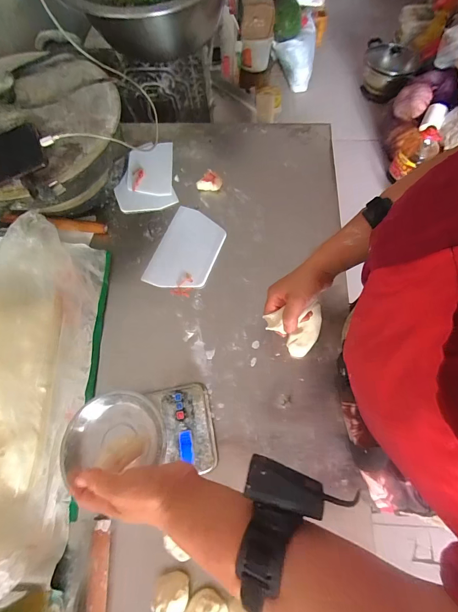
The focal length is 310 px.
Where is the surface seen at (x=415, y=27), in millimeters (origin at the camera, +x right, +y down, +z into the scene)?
(1240, -1847, 1863)

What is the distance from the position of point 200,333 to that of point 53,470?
0.32 m

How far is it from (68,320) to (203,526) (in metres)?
0.46

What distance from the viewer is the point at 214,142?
0.77 metres

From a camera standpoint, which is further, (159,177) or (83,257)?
(159,177)

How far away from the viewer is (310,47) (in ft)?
6.72

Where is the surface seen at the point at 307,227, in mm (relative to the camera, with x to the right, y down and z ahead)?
(176, -178, 672)

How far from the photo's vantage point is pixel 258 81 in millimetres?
1948

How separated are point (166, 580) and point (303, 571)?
1.093ft

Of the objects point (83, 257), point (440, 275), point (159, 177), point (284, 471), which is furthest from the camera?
point (159, 177)

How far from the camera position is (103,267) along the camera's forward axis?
65.6cm

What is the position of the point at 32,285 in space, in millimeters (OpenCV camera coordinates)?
(-365, -42, 592)

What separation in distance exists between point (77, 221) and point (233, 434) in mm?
539

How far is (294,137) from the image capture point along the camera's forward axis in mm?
750

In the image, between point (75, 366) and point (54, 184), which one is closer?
point (54, 184)

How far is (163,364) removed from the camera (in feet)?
1.97

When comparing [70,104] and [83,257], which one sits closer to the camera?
[70,104]

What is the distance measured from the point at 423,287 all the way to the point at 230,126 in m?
0.75

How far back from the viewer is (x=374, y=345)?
0.797ft

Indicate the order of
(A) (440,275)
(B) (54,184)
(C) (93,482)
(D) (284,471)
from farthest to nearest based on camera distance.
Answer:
(B) (54,184) > (C) (93,482) > (D) (284,471) > (A) (440,275)

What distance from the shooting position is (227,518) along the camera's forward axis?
30.3 centimetres

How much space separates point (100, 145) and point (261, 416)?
0.55 metres

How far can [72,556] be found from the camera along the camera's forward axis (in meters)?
0.52
